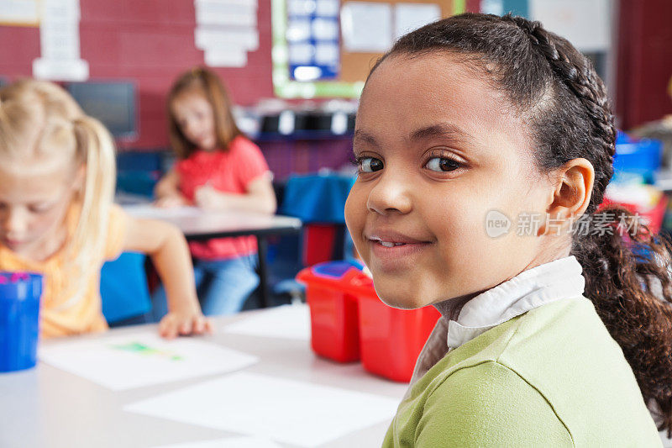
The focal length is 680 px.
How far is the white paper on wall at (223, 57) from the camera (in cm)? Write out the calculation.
Endpoints: (204, 57), (247, 57)
Physical span ≈ 34.1 cm
Apparent span = 247 − 204 = 43 px
Depth = focal length × physical span ÷ apparent span = 680 × 34.1 ÷ 43 = 539.3 cm
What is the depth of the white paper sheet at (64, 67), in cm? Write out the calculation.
Endpoints: (32, 69), (88, 70)
Physical span ≈ 39.5 cm
Apparent span = √((88 − 32)² + (70 − 69)²) = 56 px
Depth = focal length × physical span ÷ apparent span = 680 × 39.5 ÷ 56 = 479.6 cm
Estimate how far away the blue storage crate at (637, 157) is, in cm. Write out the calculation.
Endpoints: (619, 131), (619, 181)
Physical span ≈ 25.4 cm
Apparent span = 181 − 131 = 50 px
Depth = focal length × physical span ÷ apparent span = 680 × 25.4 ÷ 50 = 345.4 cm
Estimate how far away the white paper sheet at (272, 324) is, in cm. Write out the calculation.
Endpoints: (224, 326), (310, 326)
Physical span ≈ 16.0 cm
Apparent span = 310 − 224 = 86 px
Depth = focal length × physical span ÷ apparent span = 680 × 16.0 ÷ 86 = 126.5 cm
